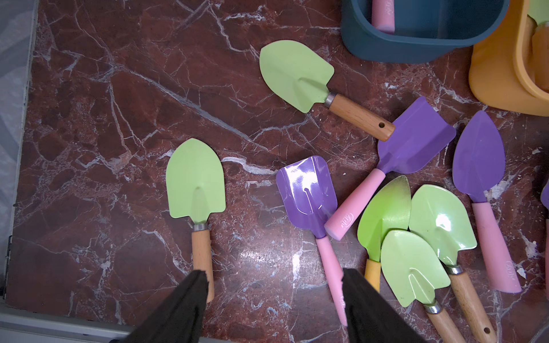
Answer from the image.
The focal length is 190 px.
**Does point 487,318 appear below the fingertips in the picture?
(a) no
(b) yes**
b

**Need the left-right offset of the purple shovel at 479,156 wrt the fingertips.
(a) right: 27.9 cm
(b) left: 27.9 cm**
a

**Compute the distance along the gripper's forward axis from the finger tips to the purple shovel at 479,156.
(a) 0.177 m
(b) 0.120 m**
a

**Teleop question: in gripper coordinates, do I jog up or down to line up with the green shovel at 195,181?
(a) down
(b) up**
a

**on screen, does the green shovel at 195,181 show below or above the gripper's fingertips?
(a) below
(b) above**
b

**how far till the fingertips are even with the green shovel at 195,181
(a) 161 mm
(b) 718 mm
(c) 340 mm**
a

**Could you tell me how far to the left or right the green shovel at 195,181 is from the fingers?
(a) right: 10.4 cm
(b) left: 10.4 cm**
b

